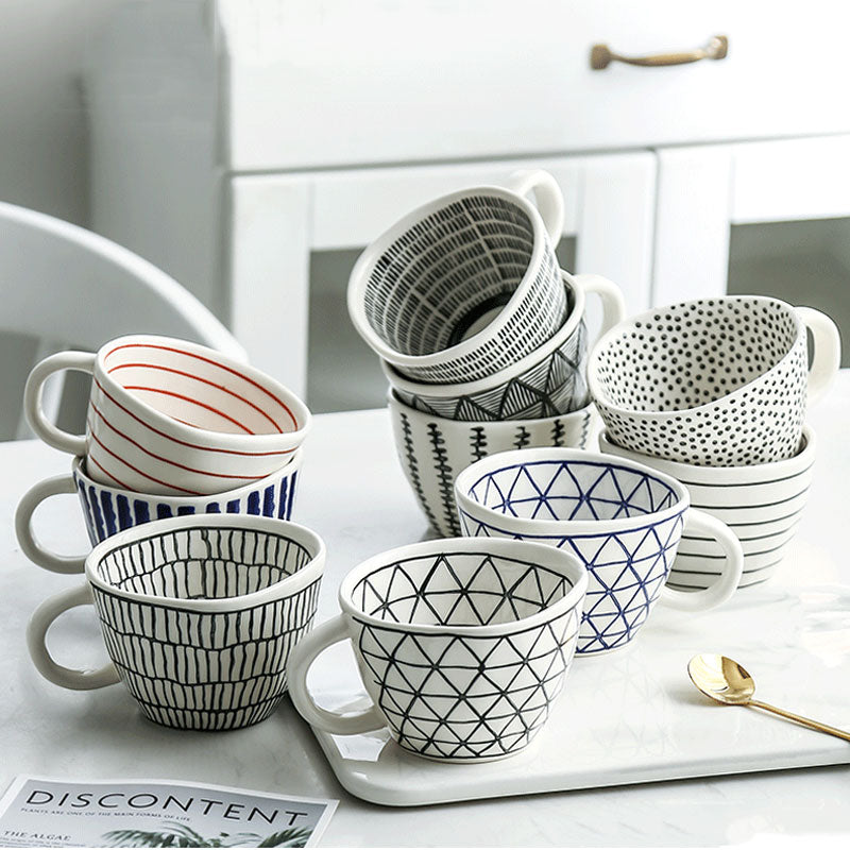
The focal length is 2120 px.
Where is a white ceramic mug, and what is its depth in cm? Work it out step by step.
Position in the image: (194, 616)
Endpoints: (31, 657), (320, 582)
Apparent size = sqrt((320 - 31)**2 + (657 - 582)**2) = 299 px
Physical size ~ 13.3 cm
Depth = focal length * physical size / apparent size = 2120 * 13.3 / 299 = 94.3 cm
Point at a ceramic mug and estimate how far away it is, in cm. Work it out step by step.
Position in the image: (453, 645)
Endpoints: (289, 694), (580, 607)
Apparent size = sqrt((580 - 289)**2 + (694 - 607)**2) = 304 px
Physical size ~ 12.8 cm
Depth = focal length * physical size / apparent size = 2120 * 12.8 / 304 = 89.3 cm
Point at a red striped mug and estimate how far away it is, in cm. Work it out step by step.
Position in the image: (174, 417)
Endpoints: (26, 397), (304, 436)
Apparent size = sqrt((304 - 26)**2 + (436 - 397)**2) = 281 px
Physical size ~ 13.9 cm
Depth = focal length * physical size / apparent size = 2120 * 13.9 / 281 = 104.9 cm
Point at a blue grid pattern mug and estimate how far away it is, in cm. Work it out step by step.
Position in the image: (597, 531)
Endpoints: (468, 468), (729, 595)
Apparent size = sqrt((729 - 468)**2 + (595 - 468)**2) = 290 px
Physical size ~ 13.8 cm
Depth = focal length * physical size / apparent size = 2120 * 13.8 / 290 = 100.9 cm
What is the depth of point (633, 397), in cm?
116.0
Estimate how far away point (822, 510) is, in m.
1.211
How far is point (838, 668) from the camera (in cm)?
99.7
